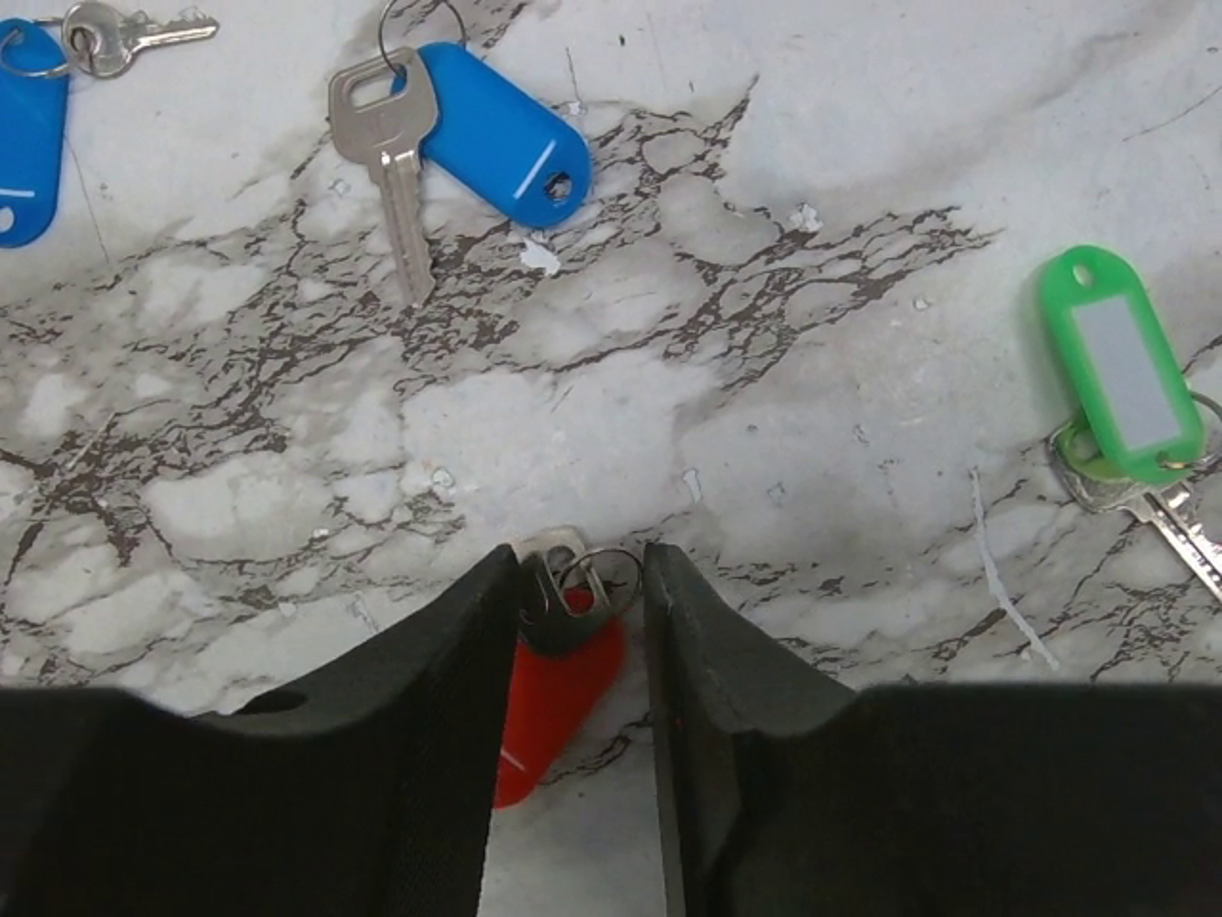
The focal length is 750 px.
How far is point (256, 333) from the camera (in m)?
0.160
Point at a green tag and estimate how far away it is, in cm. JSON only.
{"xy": [1142, 419], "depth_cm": 14.1}
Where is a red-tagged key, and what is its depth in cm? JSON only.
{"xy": [554, 688], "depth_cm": 14.9}
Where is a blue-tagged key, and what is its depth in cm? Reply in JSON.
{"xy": [499, 142], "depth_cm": 15.2}
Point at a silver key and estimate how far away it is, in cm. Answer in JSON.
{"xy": [379, 134], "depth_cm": 15.7}
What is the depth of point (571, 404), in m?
0.156
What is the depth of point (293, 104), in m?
0.161
